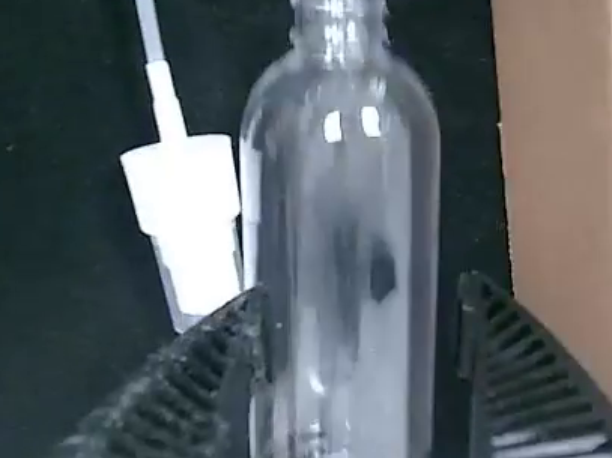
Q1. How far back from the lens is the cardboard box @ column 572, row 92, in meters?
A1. Around 0.129 meters.

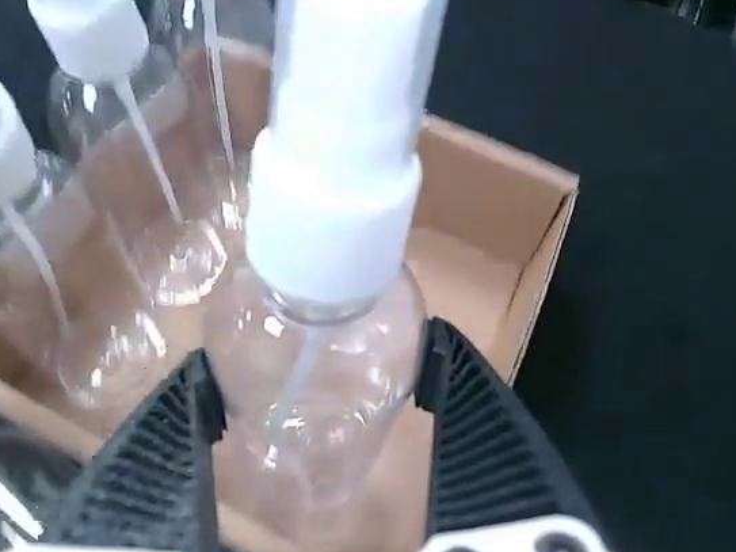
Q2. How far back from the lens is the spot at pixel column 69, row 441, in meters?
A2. Around 0.171 meters.

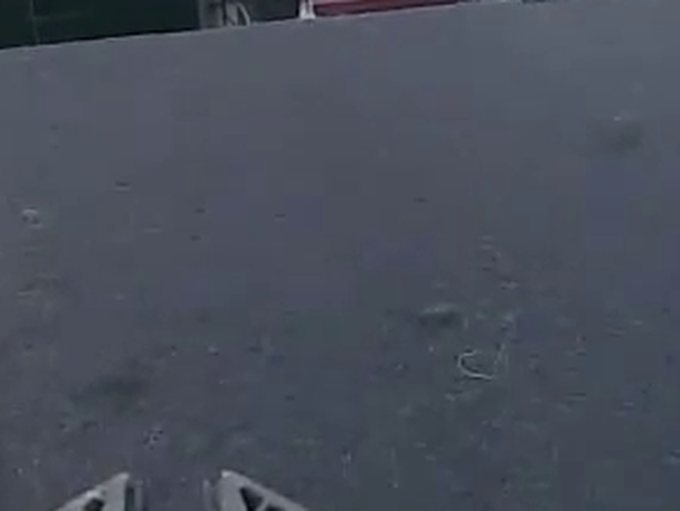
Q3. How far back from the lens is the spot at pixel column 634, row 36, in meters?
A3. Around 0.380 meters.

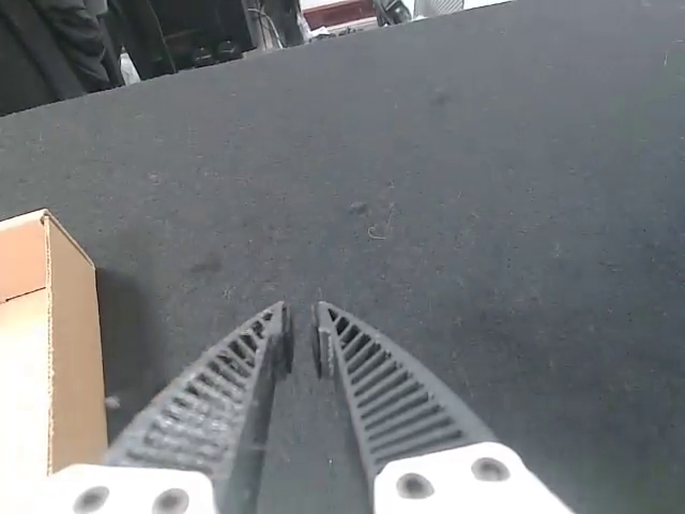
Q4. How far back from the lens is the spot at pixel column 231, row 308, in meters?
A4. Around 0.246 meters.

